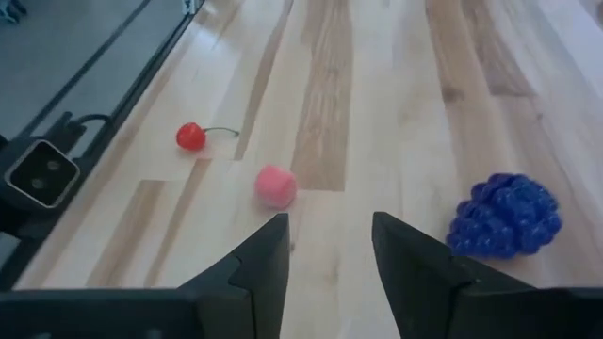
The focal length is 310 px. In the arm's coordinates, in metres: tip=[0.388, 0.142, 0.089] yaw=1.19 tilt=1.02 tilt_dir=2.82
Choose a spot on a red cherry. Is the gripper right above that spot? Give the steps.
Red cherry: at (191, 133)
Where the gripper would land: (334, 302)
Gap right in the image ≈ -0.117 m
Gap up in the image ≈ 0.138 m
Image right, in the arm's axes = (cos(yaw), sin(yaw)) = (cos(1.19), sin(1.19)) = (0.372, 0.928)
Image up, in the arm's axes = (-sin(yaw), cos(yaw)) = (-0.928, 0.372)
Move = gap right × image right + gap up × image up = -0.117 × (0.372, 0.928) + 0.138 × (-0.928, 0.372) = (-0.172, -0.057) m
Target = tip + move = (0.388, 0.142) + (-0.172, -0.057) = (0.216, 0.085) m
Length of the move = √((-0.172)² + (-0.057)²) = 0.181 m
Lined up (within 0.02 m)? 0.181 ≥ 0.02, so no
